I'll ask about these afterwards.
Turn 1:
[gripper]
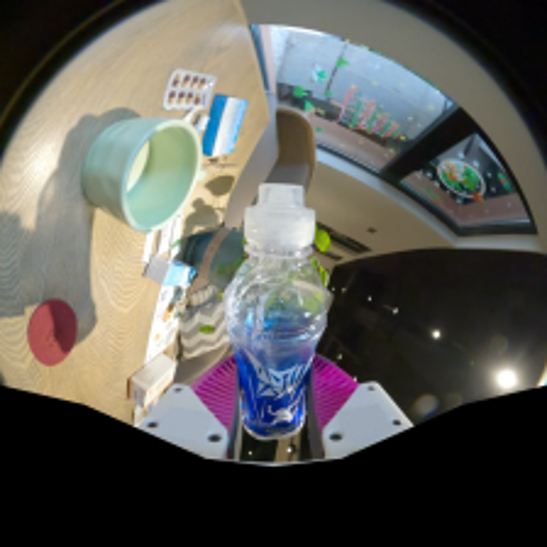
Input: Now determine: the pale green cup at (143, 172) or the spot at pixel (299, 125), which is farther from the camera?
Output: spot at pixel (299, 125)
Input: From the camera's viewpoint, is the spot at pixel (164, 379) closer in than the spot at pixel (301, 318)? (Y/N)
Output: N
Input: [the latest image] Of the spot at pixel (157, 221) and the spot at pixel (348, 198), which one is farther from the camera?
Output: spot at pixel (348, 198)
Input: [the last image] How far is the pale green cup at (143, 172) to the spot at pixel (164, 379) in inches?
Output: 18.3
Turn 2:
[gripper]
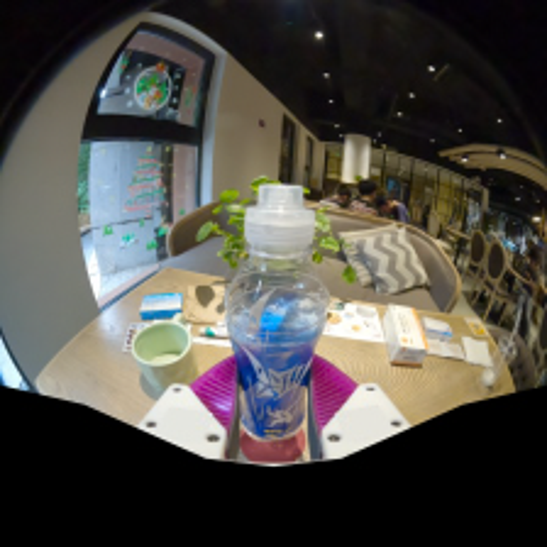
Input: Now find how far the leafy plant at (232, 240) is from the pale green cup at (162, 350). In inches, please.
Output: 10.9
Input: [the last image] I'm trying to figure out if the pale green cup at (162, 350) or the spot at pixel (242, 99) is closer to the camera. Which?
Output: pale green cup at (162, 350)
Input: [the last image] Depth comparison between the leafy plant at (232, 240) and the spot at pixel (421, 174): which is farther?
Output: spot at pixel (421, 174)
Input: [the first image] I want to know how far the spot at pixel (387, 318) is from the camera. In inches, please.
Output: 136.8
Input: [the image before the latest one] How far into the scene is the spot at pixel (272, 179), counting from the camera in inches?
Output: 53.5
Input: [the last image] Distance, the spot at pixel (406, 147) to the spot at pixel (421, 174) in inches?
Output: 37.8
